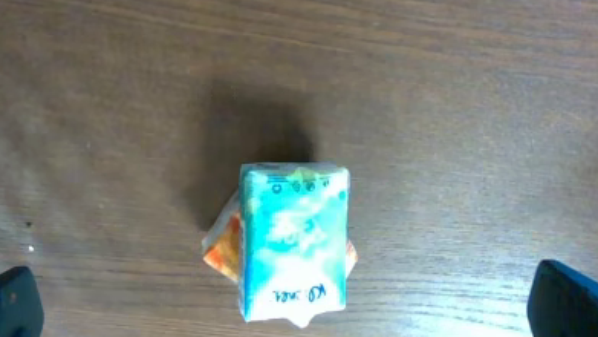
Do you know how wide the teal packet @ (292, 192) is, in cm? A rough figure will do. 5 cm
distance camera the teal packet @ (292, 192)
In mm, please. 238 mm
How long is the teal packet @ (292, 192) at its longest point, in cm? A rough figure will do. 8 cm
